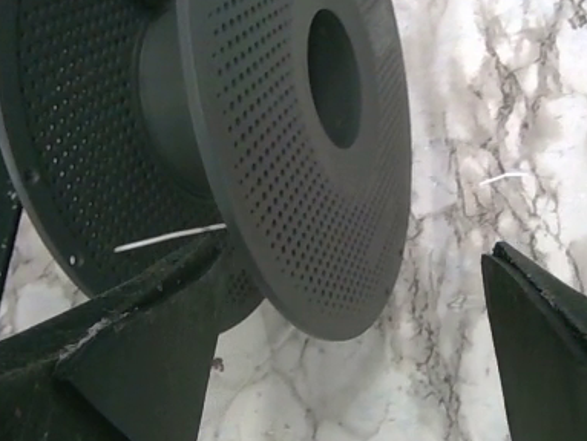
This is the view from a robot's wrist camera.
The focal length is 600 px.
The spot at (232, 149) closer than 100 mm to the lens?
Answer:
Nope
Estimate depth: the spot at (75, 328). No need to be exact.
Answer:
99 mm
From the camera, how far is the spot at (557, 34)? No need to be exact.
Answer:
365 mm
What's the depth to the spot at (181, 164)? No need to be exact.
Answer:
233 mm
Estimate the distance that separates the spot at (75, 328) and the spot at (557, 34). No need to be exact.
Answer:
362 mm
